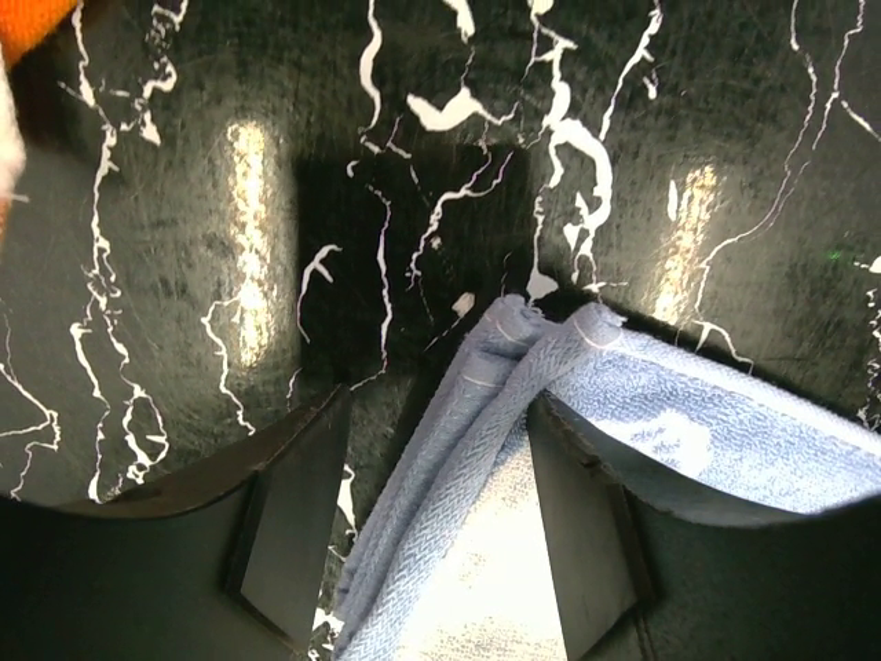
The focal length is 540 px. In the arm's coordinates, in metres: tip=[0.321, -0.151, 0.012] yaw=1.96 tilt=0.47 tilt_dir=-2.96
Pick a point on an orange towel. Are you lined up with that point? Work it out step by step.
Orange towel: pixel (25, 30)
Going straight down, the gripper lands at: (435, 405)
Offset right in the image ≈ -0.080 m
Offset up in the image ≈ 0.090 m
Image right, in the arm's axes = (cos(yaw), sin(yaw)) = (cos(1.96), sin(1.96)) = (-0.379, 0.925)
Image up, in the arm's axes = (-sin(yaw), cos(yaw)) = (-0.925, -0.379)
Move = offset right * image right + offset up * image up = -0.080 * (-0.379, 0.925) + 0.090 * (-0.925, -0.379) = (-0.053, -0.108) m
New position = tip + move = (0.321, -0.151) + (-0.053, -0.108) = (0.268, -0.259) m
Distance to move = sqrt((-0.053)^2 + (-0.108)^2) = 0.120 m
Lined up (within 0.02 m)? 0.120 >= 0.02, so no
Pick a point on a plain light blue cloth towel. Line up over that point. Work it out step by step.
Plain light blue cloth towel: pixel (748, 439)
Going straight down, the gripper lands at: (435, 405)
Offset right in the image ≈ 0.090 m
Offset up in the image ≈ -0.011 m
Image right, in the arm's axes = (cos(yaw), sin(yaw)) = (cos(1.96), sin(1.96)) = (-0.379, 0.925)
Image up, in the arm's axes = (-sin(yaw), cos(yaw)) = (-0.925, -0.379)
Move = offset right * image right + offset up * image up = 0.090 * (-0.379, 0.925) + (-0.011) * (-0.925, -0.379) = (-0.024, 0.087) m
New position = tip + move = (0.321, -0.151) + (-0.024, 0.087) = (0.297, -0.064) m
Distance to move = sqrt((-0.024)^2 + 0.087^2) = 0.090 m
Already lined up (within 0.02 m)? 0.090 >= 0.02, so no
